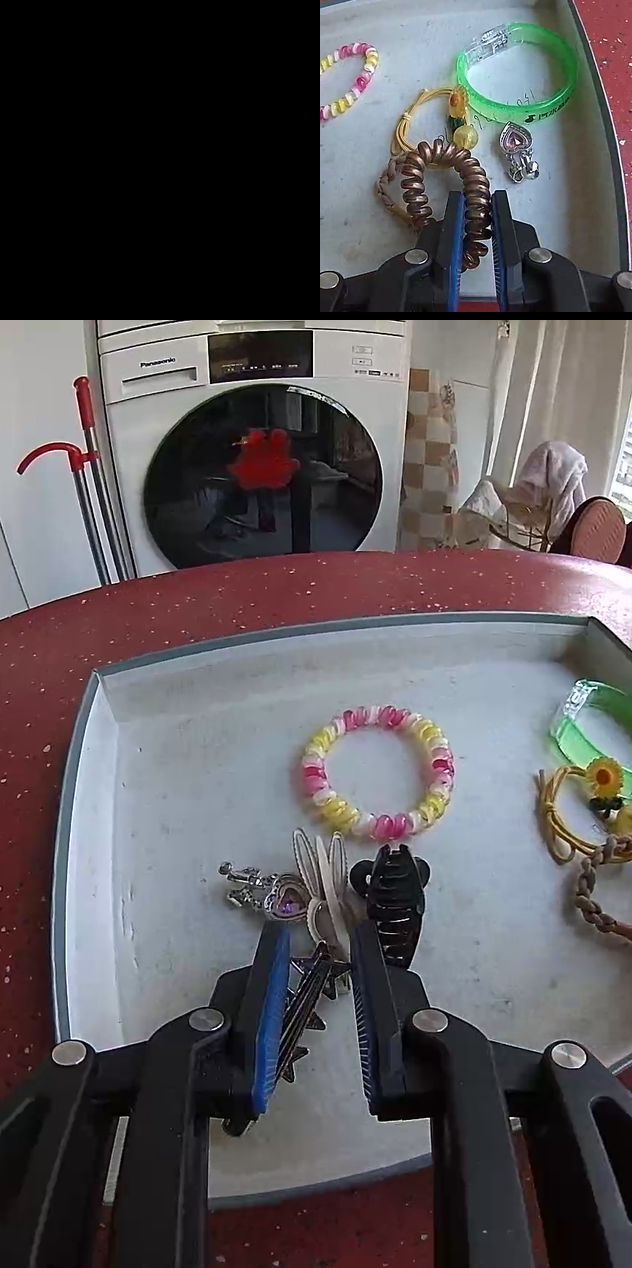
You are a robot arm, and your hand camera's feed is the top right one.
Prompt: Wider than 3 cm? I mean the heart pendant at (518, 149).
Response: no

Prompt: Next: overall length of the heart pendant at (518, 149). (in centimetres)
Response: approx. 3.1 cm

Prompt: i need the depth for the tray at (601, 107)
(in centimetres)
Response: approx. 13.2 cm

